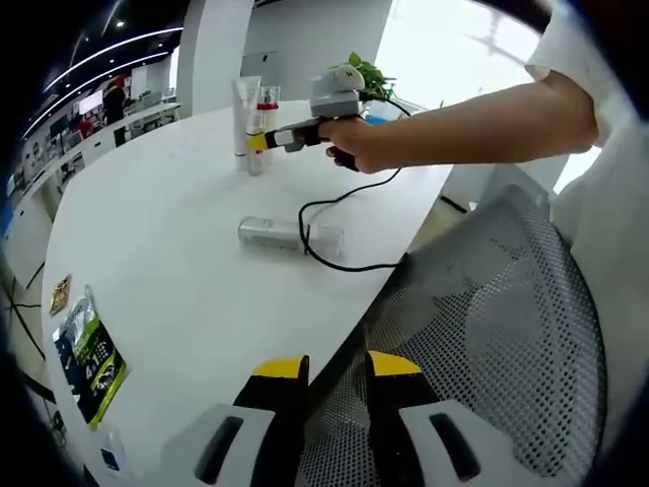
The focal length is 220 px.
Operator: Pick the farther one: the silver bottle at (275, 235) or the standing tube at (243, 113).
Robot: The standing tube
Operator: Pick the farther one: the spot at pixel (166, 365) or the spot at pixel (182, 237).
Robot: The spot at pixel (182, 237)
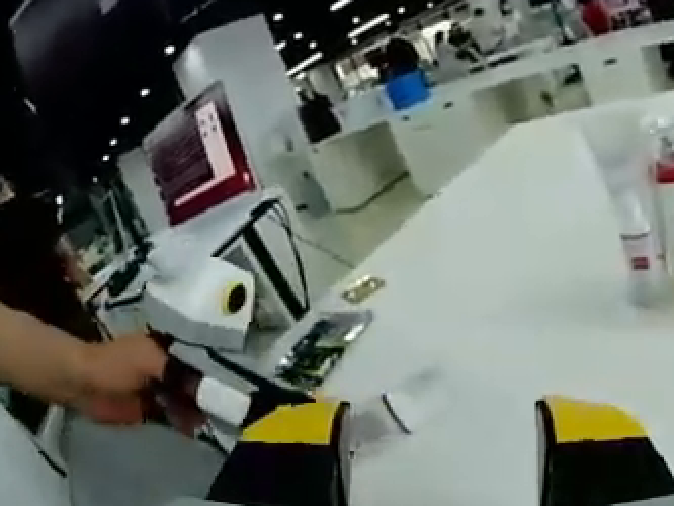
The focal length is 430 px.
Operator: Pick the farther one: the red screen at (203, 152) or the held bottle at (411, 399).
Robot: The red screen
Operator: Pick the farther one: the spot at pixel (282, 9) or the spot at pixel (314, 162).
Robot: The spot at pixel (282, 9)
